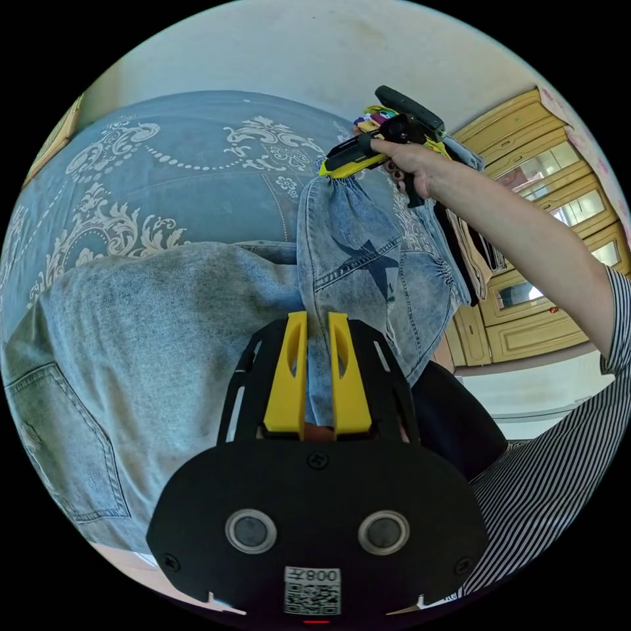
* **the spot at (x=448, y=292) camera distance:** 0.478 m
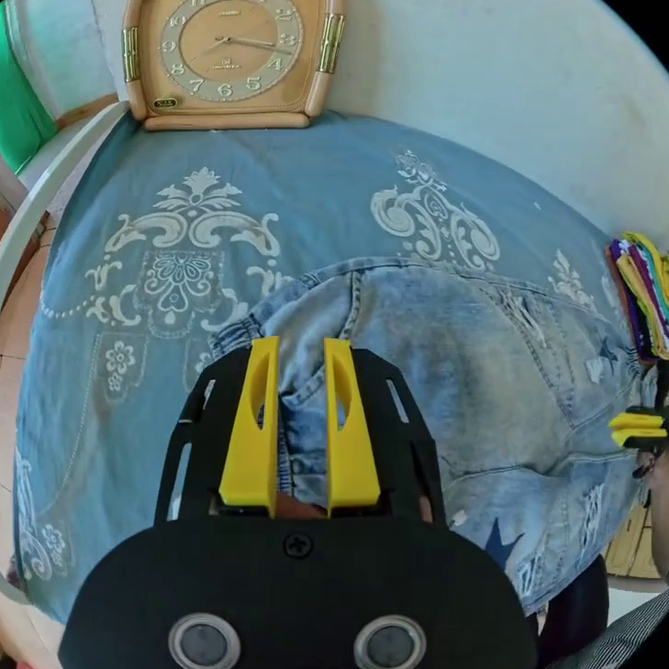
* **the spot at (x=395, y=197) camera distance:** 0.448 m
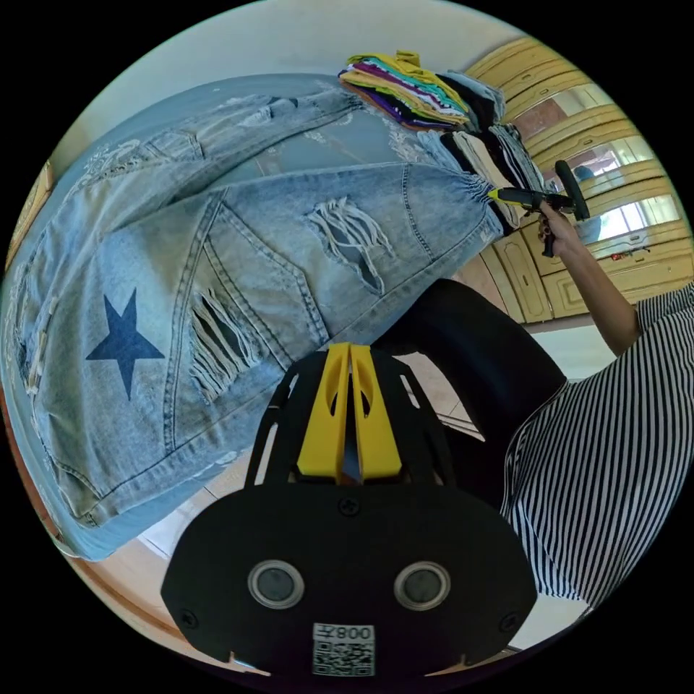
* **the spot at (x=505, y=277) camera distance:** 1.549 m
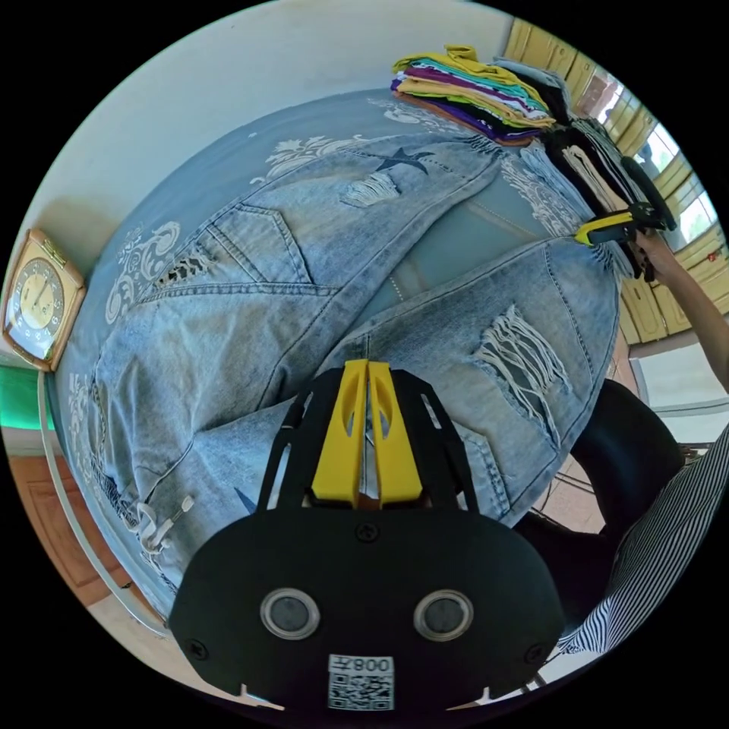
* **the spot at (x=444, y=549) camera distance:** 0.042 m
